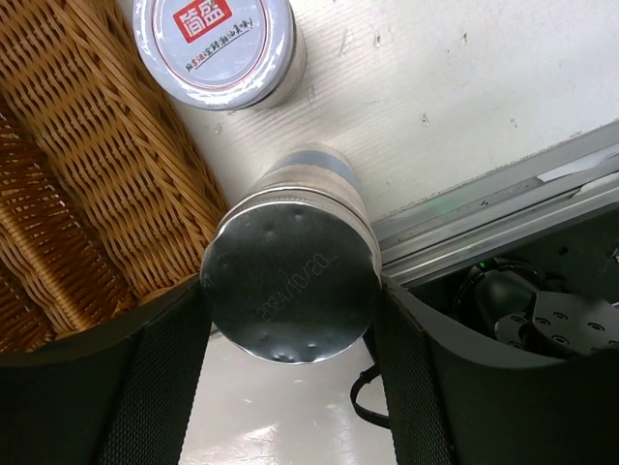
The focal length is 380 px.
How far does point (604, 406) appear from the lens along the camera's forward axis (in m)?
0.038

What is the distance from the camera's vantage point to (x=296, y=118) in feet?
0.793

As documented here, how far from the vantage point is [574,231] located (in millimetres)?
253

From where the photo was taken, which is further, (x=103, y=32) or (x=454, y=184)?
(x=454, y=184)

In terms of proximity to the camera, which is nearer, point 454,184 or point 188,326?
point 188,326

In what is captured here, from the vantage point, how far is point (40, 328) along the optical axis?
289 millimetres

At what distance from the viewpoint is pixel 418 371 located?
88mm

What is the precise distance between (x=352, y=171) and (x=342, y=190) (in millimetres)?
86

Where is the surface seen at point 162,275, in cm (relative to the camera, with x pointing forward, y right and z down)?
(27.1, -10.6, 2.7)

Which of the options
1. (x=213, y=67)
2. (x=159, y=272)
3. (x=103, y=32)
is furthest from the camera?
(x=159, y=272)

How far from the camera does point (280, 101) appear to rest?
226mm

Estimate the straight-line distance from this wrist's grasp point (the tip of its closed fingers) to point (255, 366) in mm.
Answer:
180

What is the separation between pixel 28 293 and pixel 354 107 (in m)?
0.279

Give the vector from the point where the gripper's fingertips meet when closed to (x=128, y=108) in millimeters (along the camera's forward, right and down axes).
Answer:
(42, -86, -83)

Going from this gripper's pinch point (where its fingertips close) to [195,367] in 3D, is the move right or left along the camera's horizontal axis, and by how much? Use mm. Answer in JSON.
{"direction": "left", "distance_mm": 32}

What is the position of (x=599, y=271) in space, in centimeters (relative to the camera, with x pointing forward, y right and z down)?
(26.1, 20.1, 2.3)

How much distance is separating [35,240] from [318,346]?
0.194 m

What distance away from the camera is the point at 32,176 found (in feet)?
0.777

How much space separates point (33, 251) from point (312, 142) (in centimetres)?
17.9

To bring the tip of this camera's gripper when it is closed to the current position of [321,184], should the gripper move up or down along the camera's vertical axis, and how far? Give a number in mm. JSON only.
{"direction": "up", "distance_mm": 35}

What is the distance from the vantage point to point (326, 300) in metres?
0.119

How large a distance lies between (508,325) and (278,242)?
12.2 centimetres

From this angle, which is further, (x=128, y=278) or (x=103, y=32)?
(x=128, y=278)

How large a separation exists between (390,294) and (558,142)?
0.637 feet

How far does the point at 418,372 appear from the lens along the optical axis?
0.088 meters

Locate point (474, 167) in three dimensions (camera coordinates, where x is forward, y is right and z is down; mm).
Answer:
(246, 107, -46)

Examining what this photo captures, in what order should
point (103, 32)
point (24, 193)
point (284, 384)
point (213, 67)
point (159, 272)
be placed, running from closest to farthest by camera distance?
1. point (213, 67)
2. point (103, 32)
3. point (24, 193)
4. point (159, 272)
5. point (284, 384)
